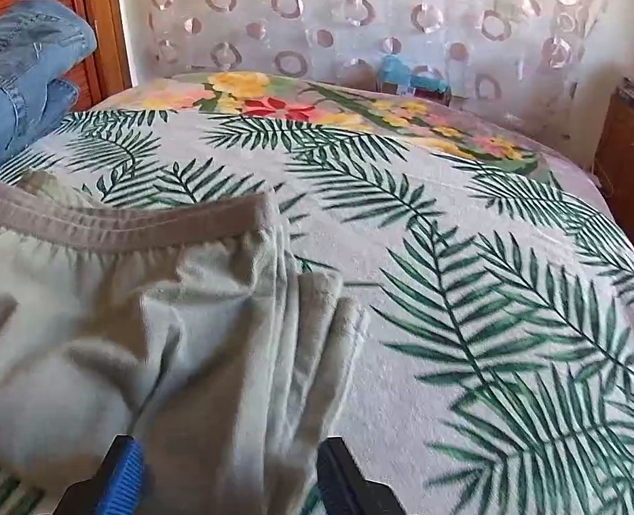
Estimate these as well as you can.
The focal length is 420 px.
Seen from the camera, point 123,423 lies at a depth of 12.7 centimeters.
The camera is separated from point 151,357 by 13.4 centimeters.
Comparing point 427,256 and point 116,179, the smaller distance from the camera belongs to point 427,256.
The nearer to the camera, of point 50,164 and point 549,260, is point 549,260.
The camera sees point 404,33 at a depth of 173.7 centimeters.
